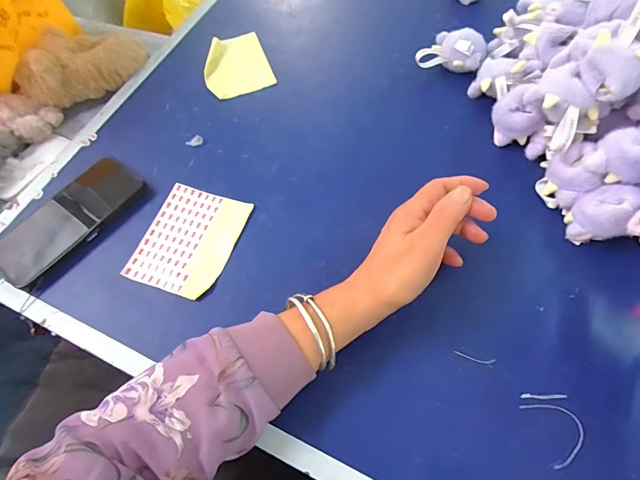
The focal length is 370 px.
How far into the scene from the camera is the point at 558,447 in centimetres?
29.3

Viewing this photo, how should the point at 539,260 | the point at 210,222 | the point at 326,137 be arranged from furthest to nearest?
the point at 326,137 → the point at 210,222 → the point at 539,260

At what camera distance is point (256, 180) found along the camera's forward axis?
0.435 metres

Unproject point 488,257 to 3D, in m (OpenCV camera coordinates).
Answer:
(0.168, 0.017, 0.371)

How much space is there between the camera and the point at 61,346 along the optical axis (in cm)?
52.8

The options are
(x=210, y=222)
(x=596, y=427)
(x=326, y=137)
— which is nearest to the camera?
(x=596, y=427)

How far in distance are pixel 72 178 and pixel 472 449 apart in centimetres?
50.4

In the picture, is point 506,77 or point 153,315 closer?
point 153,315

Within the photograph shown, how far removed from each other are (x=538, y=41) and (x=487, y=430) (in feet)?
1.367

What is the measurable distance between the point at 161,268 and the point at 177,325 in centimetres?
6.8

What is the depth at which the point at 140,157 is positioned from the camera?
45.8 centimetres

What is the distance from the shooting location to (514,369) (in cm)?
32.1

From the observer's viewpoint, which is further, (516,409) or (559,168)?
(559,168)

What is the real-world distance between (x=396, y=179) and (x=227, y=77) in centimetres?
28.2

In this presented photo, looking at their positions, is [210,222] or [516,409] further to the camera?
[210,222]

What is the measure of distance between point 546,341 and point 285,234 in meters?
0.265

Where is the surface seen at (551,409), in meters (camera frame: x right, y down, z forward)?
(0.189, 0.138, 0.305)

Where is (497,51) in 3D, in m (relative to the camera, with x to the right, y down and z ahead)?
(0.231, -0.245, 0.484)

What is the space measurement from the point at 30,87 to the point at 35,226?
24.1 cm

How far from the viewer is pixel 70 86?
20.37 inches

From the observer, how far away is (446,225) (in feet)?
0.940

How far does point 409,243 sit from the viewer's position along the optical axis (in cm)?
29.0

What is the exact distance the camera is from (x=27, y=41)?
0.530 meters
